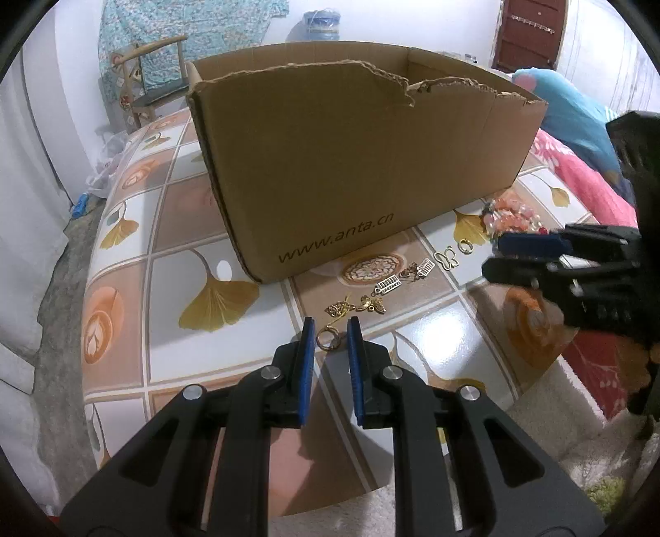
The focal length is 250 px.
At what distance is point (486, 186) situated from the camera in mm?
192

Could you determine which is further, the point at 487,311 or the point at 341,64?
the point at 487,311

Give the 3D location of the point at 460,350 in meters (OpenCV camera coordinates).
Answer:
(0.071, 0.049, 0.122)

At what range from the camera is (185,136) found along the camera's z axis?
281 millimetres

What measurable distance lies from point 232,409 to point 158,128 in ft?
1.53

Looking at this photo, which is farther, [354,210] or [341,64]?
[354,210]

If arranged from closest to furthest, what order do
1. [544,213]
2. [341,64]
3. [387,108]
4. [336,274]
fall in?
[341,64] → [387,108] → [336,274] → [544,213]

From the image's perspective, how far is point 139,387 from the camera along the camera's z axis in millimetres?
98

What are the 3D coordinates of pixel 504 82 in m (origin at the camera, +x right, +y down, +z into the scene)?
(0.187, -0.196, 0.174)

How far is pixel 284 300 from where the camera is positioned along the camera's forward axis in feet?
0.46

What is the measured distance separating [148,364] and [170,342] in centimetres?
2.0

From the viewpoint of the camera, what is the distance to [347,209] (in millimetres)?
126

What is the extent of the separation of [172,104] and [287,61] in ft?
4.98

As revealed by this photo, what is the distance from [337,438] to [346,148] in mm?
126

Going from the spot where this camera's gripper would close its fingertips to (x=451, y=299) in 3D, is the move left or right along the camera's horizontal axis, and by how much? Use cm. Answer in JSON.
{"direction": "right", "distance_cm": 7.4}

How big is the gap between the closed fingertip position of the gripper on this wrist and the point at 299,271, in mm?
40

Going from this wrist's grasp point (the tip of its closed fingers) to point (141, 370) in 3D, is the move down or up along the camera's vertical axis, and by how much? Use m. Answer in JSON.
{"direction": "down", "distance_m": 0.026}

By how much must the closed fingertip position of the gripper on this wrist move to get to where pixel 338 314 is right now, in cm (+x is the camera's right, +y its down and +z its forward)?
(0.3, -0.7, 0.5)

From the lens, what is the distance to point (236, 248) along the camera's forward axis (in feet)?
0.37

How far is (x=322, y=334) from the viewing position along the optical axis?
0.13 m

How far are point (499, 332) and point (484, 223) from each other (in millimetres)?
99

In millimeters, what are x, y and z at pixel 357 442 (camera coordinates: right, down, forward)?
(12, 82, 94)

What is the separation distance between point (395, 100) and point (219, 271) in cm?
13.6

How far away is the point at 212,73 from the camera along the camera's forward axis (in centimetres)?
18.5

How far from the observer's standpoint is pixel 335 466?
8.7 cm

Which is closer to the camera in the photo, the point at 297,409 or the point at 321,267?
the point at 297,409

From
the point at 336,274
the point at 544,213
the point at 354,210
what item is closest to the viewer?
the point at 354,210
